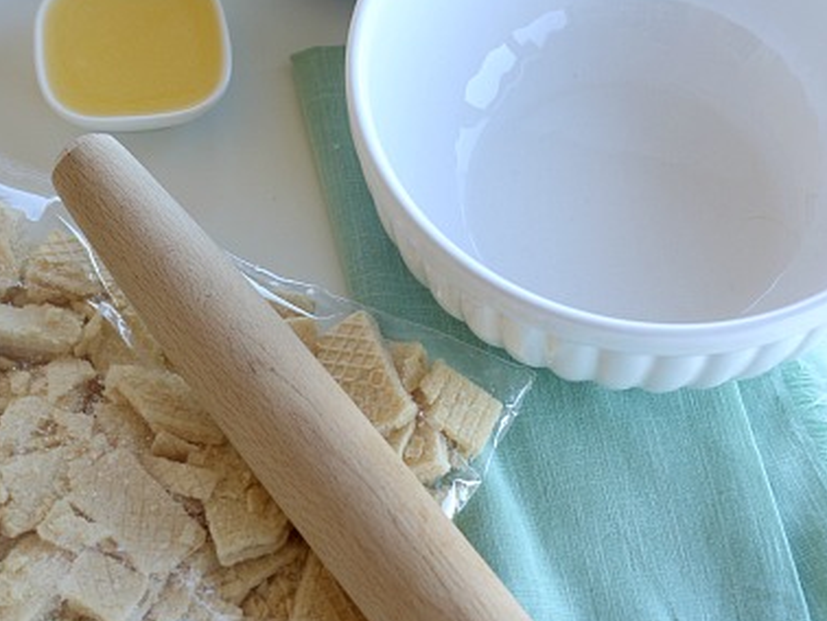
Query: Depth estimate for the small square glass dish @ column 132, row 49, please. Report lengths in centimetres.
Result: 85.9
